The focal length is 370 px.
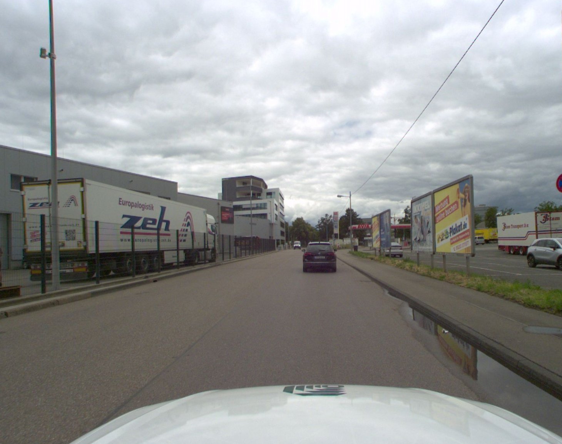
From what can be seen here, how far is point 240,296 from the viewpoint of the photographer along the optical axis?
10.9 metres

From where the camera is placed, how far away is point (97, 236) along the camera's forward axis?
12888 millimetres

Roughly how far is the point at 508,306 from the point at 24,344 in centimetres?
878

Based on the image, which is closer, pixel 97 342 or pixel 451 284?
pixel 97 342

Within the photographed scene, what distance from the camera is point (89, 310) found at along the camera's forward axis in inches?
357

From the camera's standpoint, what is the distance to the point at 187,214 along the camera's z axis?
24894 millimetres

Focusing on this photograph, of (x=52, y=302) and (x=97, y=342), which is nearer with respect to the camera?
(x=97, y=342)

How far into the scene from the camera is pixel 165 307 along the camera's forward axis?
9.25 m

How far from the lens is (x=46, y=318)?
8.30 meters

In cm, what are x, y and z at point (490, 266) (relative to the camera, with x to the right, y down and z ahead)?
(1128, 239, 1911)

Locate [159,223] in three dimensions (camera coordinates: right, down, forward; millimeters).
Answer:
(-6507, 135, 20949)

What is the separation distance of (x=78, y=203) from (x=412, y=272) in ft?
45.0

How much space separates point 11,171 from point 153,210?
19550mm

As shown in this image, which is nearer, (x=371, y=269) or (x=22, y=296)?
(x=22, y=296)

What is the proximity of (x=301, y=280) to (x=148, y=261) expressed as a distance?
880 centimetres

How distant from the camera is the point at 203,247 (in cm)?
2745

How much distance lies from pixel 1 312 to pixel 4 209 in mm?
28319

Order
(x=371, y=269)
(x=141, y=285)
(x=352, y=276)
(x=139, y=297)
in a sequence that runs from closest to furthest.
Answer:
1. (x=139, y=297)
2. (x=141, y=285)
3. (x=352, y=276)
4. (x=371, y=269)

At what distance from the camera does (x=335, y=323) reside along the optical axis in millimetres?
6940

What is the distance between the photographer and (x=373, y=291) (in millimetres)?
11501

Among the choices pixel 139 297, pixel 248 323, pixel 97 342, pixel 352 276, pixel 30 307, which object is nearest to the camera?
pixel 97 342

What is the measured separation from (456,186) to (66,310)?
12.9m

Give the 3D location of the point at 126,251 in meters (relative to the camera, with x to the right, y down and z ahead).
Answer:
(-5.88, 1.17, 14.83)
